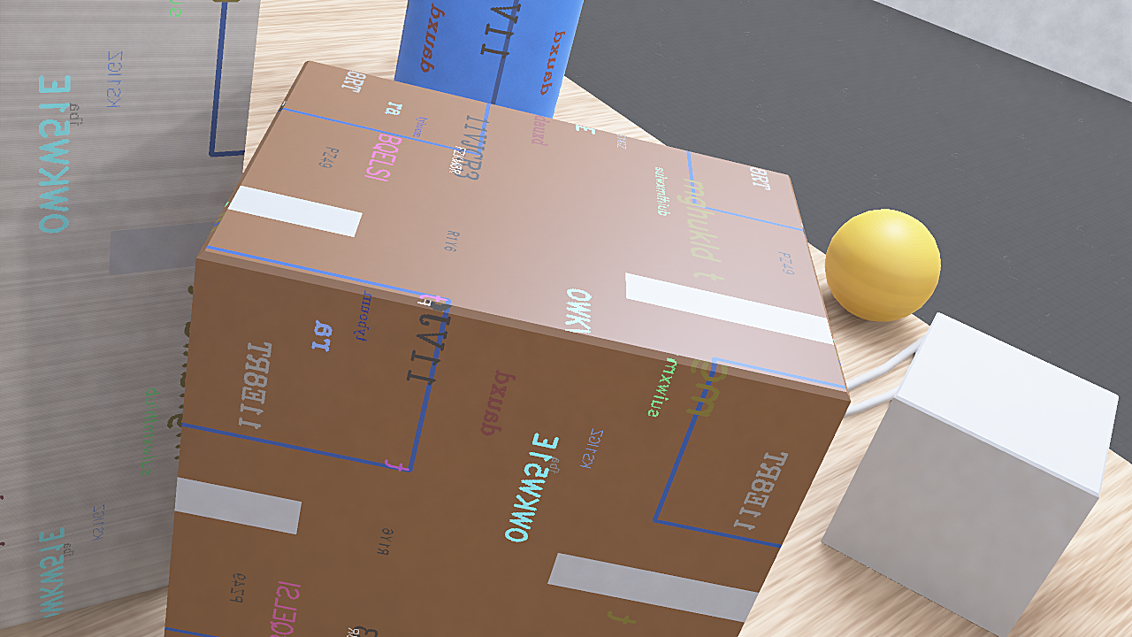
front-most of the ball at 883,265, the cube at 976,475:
the cube
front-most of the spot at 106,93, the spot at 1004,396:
the spot at 106,93
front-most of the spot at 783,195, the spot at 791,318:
the spot at 791,318
